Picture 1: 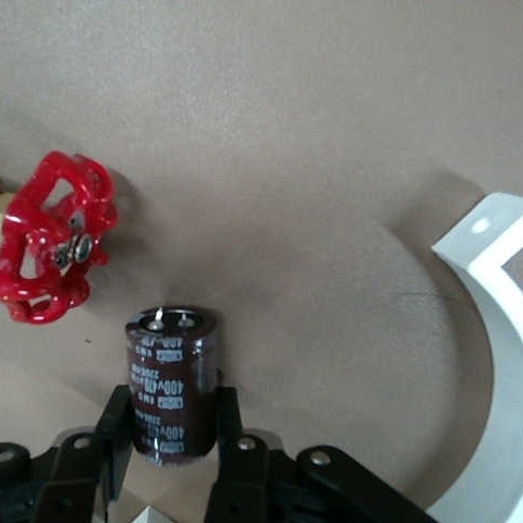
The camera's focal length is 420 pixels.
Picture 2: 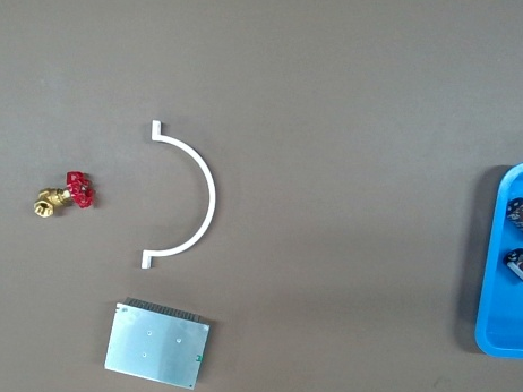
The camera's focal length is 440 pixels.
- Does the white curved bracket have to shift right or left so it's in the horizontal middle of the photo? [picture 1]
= left
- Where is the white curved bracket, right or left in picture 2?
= left
